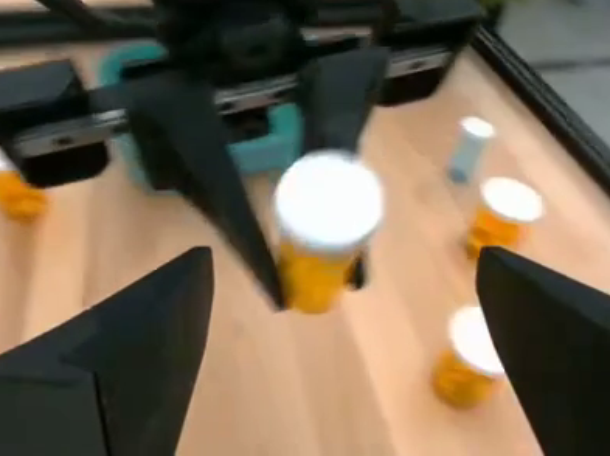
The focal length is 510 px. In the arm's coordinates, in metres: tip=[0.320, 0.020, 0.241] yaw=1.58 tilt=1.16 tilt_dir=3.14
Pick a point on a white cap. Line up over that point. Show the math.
White cap: pixel (329, 191)
Spot straight below the gripper: below the picture
Offset right in the picture ≈ -0.002 m
Offset up in the picture ≈ 0.023 m
Picture right, in the arm's axes = (cos(yaw), sin(yaw)) = (cos(1.58), sin(1.58)) = (-0.009, 1.000)
Picture up, in the arm's axes = (-sin(yaw), cos(yaw)) = (-1.000, -0.009)
Move = offset right × picture right + offset up × picture up = -0.002 × (-0.009, 1.000) + 0.023 × (-1.000, -0.009) = (-0.023, -0.002) m
Goal = tip + move = (0.320, 0.020) + (-0.023, -0.002) = (0.297, 0.018) m
Length of the move = √((-0.023)² + (-0.002)²) = 0.023 m
Lined up already (within 0.02 m)? 0.023 ≥ 0.02, so no
